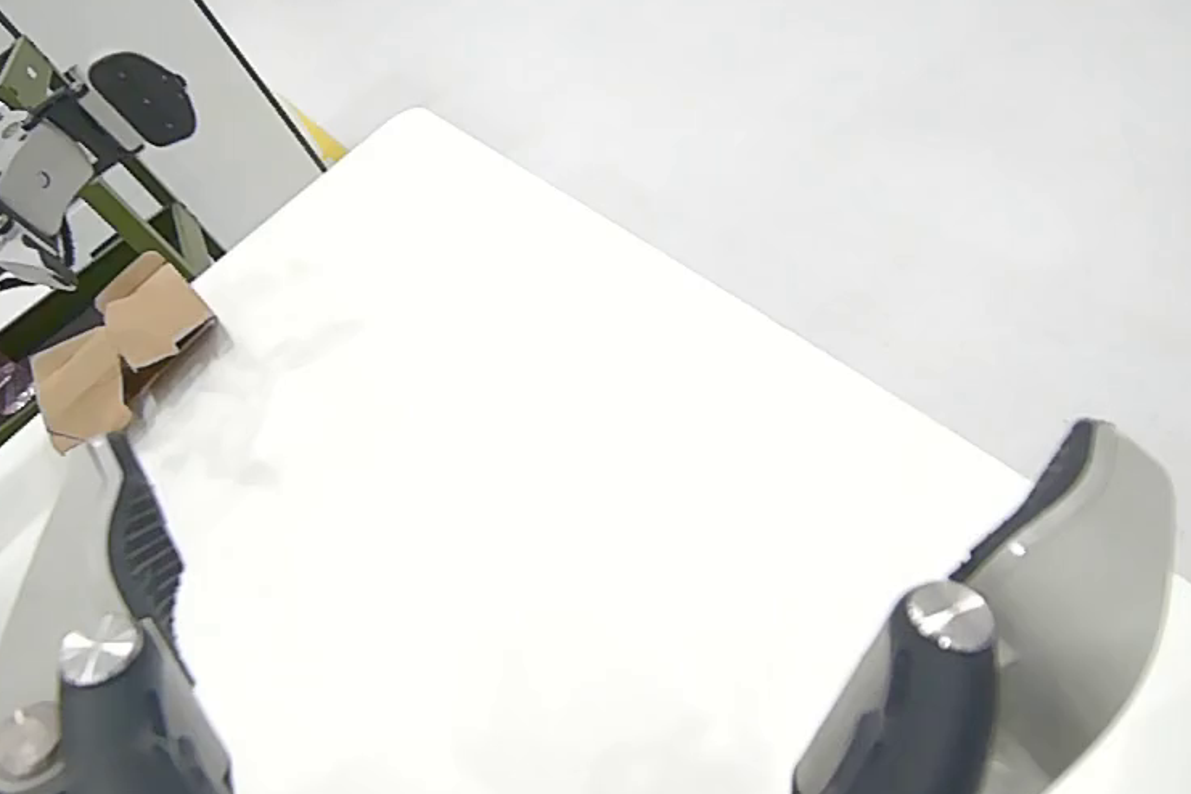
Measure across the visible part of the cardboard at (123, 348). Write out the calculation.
Actual size: about 15.1 cm
Edge pixels: (46, 424), (188, 287)
Size in pixels = sqrt((188 - 46)^2 + (424 - 287)^2) = 197 px
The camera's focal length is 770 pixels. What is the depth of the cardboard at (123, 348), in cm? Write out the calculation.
Depth = focal length * actual size / size in pixels = 770 * 15.1 / 197 = 59.0 cm
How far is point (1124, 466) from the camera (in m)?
0.080
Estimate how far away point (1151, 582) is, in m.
0.073
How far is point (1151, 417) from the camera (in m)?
0.860
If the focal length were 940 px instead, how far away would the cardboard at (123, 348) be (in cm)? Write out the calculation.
Depth = focal length * actual size / size in pixels = 940 * 15.1 / 197 = 72.1 cm
